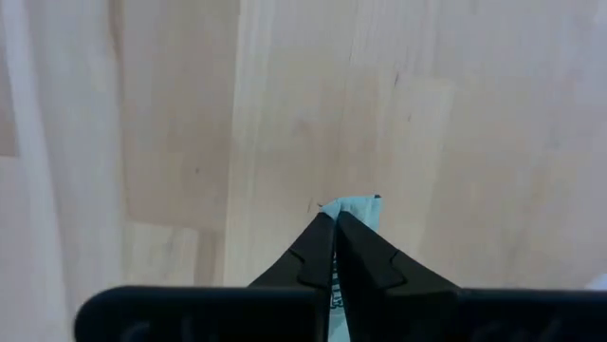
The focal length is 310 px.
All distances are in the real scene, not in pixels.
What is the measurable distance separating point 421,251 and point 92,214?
0.149 metres

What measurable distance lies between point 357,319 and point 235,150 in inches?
3.18

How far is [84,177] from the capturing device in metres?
0.134

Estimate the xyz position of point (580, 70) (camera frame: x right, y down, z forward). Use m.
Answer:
(0.108, -0.040, 0.120)

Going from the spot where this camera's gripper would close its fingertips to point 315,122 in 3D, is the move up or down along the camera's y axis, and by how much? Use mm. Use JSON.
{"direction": "up", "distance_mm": 40}

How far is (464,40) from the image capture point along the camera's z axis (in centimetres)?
11.8

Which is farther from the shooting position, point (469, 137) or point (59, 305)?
point (59, 305)

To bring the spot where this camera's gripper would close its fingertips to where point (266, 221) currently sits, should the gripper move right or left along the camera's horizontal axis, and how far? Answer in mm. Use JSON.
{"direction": "left", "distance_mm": 27}

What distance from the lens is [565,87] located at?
12.1cm

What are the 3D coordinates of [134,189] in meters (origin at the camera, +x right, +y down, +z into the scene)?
(-0.076, 0.007, 0.135)

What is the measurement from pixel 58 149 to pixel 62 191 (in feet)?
0.062

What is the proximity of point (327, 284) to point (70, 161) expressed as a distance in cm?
13.2

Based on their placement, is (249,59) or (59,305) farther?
(59,305)

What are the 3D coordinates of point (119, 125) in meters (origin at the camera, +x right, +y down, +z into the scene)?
(-0.079, -0.020, 0.129)

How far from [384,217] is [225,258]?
2.93 inches

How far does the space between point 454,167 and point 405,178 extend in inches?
0.83

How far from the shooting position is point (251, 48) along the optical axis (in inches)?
4.76

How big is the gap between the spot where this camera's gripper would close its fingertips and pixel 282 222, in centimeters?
3.4

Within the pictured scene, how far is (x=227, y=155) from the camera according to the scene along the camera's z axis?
0.428 feet

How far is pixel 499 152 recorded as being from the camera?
0.418 feet

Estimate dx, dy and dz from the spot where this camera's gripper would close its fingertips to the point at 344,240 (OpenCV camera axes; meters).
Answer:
(0.001, 0.000, -0.023)

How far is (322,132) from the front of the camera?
0.127m

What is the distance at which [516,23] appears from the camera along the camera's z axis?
0.116 meters

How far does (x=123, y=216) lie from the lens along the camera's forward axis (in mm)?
137
